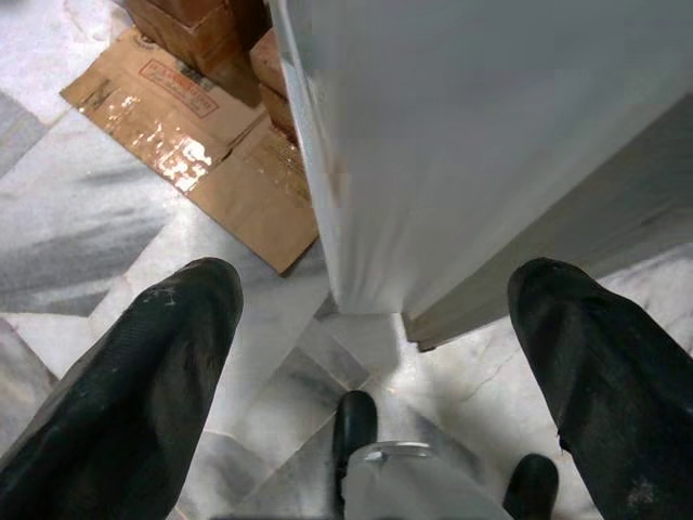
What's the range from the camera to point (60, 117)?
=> In camera coordinates, point (60, 117) has a depth of 79.7 centimetres.
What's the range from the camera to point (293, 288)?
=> In camera coordinates, point (293, 288) has a depth of 71.4 centimetres.
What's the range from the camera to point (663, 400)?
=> In camera coordinates, point (663, 400) has a depth of 5.9 centimetres.
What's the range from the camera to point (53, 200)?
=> In camera coordinates, point (53, 200) has a depth of 75.1 centimetres.
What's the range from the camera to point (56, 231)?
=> In camera coordinates, point (56, 231) has a depth of 73.6 centimetres.
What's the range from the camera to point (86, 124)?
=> In camera coordinates, point (86, 124) has a depth of 79.2 centimetres.
